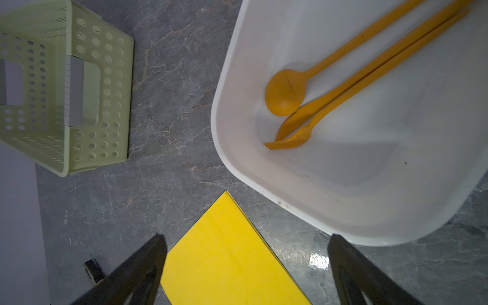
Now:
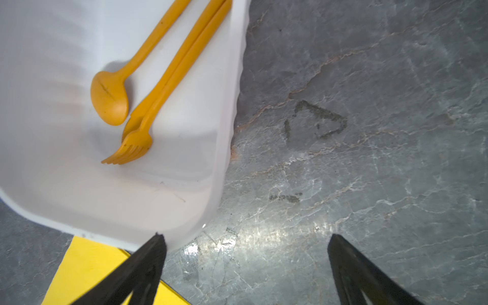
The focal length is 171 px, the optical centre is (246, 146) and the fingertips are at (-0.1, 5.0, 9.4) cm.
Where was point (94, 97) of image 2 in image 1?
[270, 89]
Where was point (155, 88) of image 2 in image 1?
[330, 92]
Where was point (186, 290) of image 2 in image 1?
[308, 285]
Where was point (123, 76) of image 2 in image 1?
[308, 76]
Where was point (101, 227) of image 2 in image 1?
[290, 199]
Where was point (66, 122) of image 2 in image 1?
[247, 105]
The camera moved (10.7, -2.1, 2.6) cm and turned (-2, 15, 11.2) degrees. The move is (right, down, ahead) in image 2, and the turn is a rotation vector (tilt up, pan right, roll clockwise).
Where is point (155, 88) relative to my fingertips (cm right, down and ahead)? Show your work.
Same point in image 1: (330, 92)
Lens distortion: small
Corrected for the turn = (330, 92) rotated by (2, -15, -11.2) degrees = (269, 80)
Parallax in x = 269 - 155 = 114 px
Pixels from centre = 269 - 246 = 23 px
Depth = (focal length * move right - pixels from centre * move ahead) / parallax = (171 * 10.7 - 23 * 2.6) / 114 = (1829.7 - 59.8) / 114 = 1769.9 / 114 = 15.5 cm
Right of the camera ~ -8.3 cm
Down from the camera ~ -5.0 cm
Offset = (right, down, depth) - fingertips = (-8.3, -5.0, 15.5) - (-0.1, 5.0, 9.4) = (-8.2, -10.0, 6.1) cm
Would the fingertips close on that exact spot? no
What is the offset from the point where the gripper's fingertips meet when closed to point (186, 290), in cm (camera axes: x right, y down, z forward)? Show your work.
Same point in image 1: (308, 285)
Lens distortion: small
Corrected for the turn = (308, 285) rotated by (2, -15, -11.2) degrees = (282, 257)
Parallax in x = 282 - 186 = 96 px
Pixels from centre = 282 - 246 = 36 px
Depth = (focal length * move right - pixels from centre * move ahead) / parallax = (171 * 10.7 - 36 * 2.6) / 96 = (1829.7 - 93.6) / 96 = 1736.1 / 96 = 18.1 cm
Right of the camera ~ -6.3 cm
Down from the camera ~ 14.2 cm
Offset = (right, down, depth) - fingertips = (-6.3, 14.2, 18.1) - (-0.1, 5.0, 9.4) = (-6.2, 9.2, 8.7) cm
Would the fingertips close on that exact spot? no
